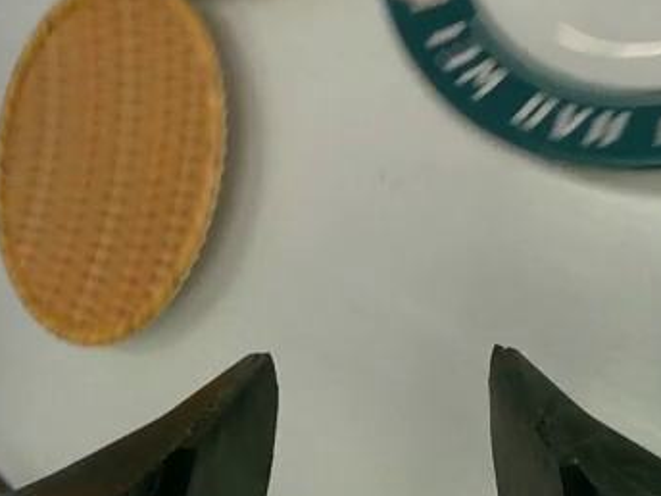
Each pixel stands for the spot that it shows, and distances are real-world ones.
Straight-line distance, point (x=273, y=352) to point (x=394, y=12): 14.1 cm.
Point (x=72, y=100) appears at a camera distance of 40.3 cm.
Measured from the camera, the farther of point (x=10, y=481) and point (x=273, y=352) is point (x=10, y=481).
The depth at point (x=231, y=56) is 34.2 cm.
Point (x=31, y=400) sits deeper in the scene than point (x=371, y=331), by 14.7 cm.
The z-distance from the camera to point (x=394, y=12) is 25.7 cm.
